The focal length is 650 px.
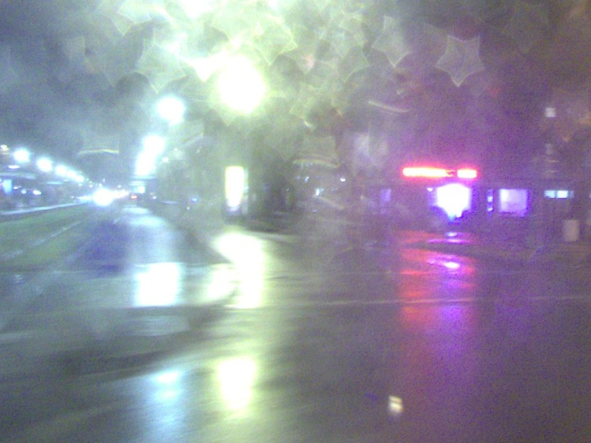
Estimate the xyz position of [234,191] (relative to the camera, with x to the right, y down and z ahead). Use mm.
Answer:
(-4301, -2093, 47450)

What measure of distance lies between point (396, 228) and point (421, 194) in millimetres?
10108

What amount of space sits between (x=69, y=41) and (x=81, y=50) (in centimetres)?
16

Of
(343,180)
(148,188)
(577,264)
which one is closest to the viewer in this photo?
(148,188)

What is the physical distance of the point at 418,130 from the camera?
46233 millimetres

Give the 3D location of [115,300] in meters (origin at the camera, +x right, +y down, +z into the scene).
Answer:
(-2.47, 1.04, 9.20)

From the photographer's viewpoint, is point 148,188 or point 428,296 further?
point 428,296

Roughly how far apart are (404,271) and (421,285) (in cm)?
231

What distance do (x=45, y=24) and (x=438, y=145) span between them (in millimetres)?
42310

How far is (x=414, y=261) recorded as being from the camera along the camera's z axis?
1662cm

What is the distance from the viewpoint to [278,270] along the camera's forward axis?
1382 cm

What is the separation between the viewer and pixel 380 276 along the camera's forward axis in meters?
13.0

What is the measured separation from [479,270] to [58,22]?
11274 mm

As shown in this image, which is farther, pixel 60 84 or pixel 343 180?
pixel 343 180

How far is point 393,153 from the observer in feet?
167

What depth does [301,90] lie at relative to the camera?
59.2 metres

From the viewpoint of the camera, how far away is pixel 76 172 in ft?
21.0

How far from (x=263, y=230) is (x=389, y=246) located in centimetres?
1338

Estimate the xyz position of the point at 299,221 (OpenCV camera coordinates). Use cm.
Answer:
(36, -3, 4429)

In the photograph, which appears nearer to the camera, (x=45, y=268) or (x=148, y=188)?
(x=45, y=268)

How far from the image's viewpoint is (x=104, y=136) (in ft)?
171

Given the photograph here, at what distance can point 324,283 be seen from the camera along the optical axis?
11.8 m

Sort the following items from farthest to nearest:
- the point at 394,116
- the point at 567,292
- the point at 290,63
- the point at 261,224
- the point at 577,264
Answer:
the point at 290,63 > the point at 394,116 > the point at 261,224 > the point at 577,264 > the point at 567,292
